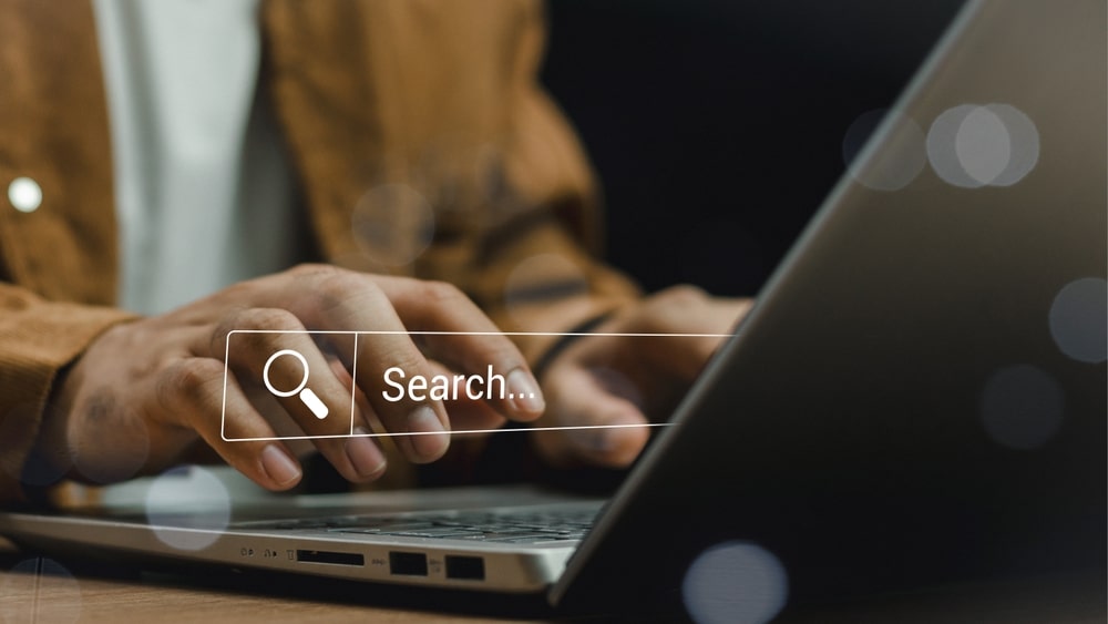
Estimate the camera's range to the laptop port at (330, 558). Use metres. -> Roughly 0.483 m.
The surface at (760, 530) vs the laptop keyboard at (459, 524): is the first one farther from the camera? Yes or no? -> no
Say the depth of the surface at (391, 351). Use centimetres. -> Around 57.1 cm.
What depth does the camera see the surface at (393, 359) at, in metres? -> Approximately 0.572 m.
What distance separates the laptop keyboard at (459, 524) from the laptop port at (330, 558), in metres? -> About 0.081 m, straight-line.
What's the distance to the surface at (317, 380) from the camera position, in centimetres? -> Roughly 56.4 cm.
